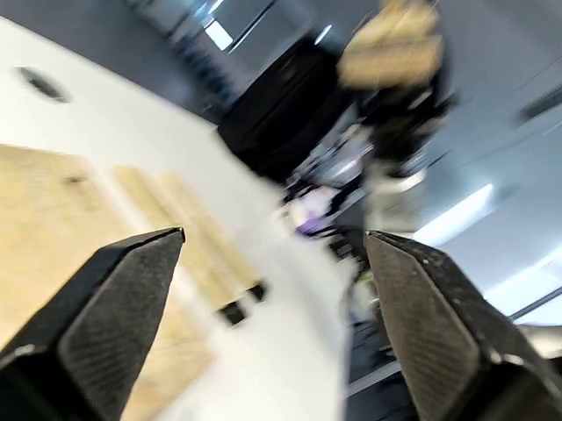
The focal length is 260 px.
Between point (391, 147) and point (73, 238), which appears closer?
point (73, 238)

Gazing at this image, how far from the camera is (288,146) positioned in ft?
2.84

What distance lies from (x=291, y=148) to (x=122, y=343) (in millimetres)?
856

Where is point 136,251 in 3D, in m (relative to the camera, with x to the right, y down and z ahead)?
(-0.038, 0.007, 0.070)

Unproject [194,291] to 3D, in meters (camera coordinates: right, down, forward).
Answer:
(-0.098, 0.075, 0.297)

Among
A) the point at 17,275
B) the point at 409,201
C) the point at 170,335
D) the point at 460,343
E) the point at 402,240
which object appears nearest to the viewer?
the point at 460,343

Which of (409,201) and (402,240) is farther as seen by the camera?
(409,201)

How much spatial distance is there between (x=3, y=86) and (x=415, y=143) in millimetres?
446

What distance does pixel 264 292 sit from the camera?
0.42 metres

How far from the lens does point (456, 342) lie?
5.1 cm

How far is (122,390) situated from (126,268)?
0.097ft

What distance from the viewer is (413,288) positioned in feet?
0.21

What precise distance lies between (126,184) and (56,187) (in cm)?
10.5

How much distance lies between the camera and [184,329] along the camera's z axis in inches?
9.92

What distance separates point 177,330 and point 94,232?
0.11 m

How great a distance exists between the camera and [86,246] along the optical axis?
211 millimetres

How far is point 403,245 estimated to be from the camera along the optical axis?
74mm

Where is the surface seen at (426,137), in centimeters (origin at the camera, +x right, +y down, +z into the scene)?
(14.9, -9.1, 27.7)

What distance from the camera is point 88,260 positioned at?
0.06m

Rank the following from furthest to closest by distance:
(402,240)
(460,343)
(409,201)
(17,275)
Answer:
1. (409,201)
2. (17,275)
3. (402,240)
4. (460,343)

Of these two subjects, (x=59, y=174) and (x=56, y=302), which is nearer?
(x=56, y=302)

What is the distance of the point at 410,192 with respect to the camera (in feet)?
1.06

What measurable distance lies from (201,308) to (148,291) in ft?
0.75
